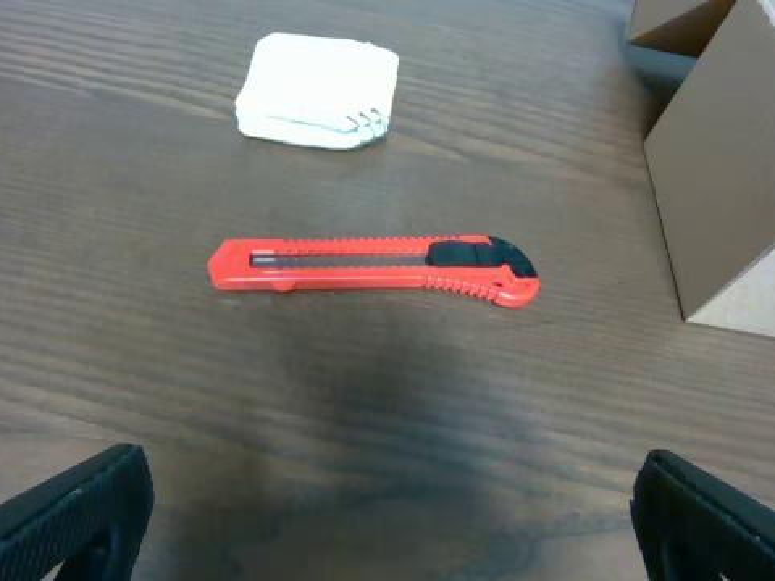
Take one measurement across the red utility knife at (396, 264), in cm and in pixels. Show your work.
Real span: about 14.3 cm
Endpoints: (215, 254), (535, 273)
Span in the image = sqrt((535 - 215)^2 + (273 - 254)^2) = 321 px
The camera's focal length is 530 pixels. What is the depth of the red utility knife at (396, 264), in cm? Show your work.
Depth = focal length * real span / span in the image = 530 * 14.3 / 321 = 23.6 cm
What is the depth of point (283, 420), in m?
0.200
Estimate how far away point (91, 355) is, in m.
0.203
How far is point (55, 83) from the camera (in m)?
0.285
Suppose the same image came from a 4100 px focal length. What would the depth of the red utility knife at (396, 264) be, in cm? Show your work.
Depth = focal length * real span / span in the image = 4100 * 14.3 / 321 = 182.6 cm
